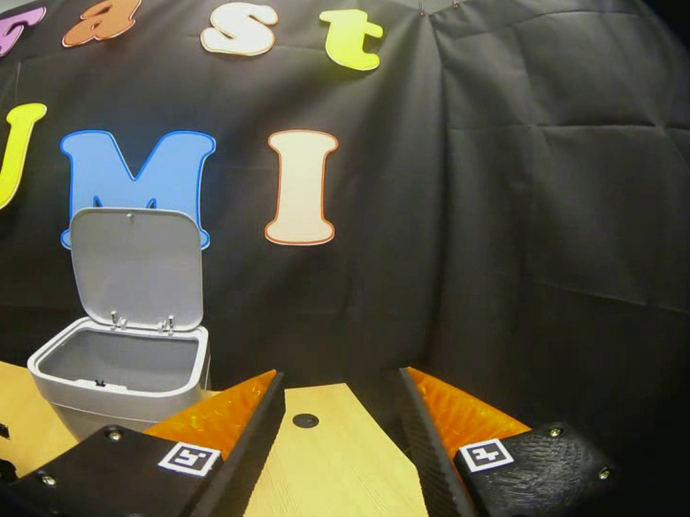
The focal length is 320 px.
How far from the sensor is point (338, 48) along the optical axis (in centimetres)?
64.4

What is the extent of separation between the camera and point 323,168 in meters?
0.710

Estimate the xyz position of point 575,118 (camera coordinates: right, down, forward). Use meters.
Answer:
(0.524, -0.352, 0.479)

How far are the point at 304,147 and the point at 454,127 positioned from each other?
419mm

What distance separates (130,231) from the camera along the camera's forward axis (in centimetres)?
33.5

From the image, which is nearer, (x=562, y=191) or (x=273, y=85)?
(x=562, y=191)

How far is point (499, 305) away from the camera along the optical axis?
2.184ft

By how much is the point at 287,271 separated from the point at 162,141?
0.451 meters

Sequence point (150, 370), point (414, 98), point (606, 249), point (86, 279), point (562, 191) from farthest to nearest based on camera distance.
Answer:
point (414, 98) → point (562, 191) → point (606, 249) → point (150, 370) → point (86, 279)

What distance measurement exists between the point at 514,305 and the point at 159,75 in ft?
3.369

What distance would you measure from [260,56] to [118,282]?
648 mm

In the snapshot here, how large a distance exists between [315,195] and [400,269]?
0.999ft

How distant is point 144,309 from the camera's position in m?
0.372

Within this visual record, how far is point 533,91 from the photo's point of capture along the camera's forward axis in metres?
0.546

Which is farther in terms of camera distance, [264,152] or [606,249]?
[264,152]

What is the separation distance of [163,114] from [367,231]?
59.3cm

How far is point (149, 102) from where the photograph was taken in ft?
1.613

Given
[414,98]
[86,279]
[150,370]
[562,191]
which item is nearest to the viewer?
[86,279]

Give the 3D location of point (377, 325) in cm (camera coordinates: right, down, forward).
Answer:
(8.6, 20.3, 80.2)

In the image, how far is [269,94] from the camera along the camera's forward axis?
0.614 meters

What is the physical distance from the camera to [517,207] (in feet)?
2.059

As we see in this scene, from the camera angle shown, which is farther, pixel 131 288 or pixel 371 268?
pixel 371 268

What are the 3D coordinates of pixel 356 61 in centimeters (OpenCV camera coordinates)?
(3.2, -60.4, 67.4)
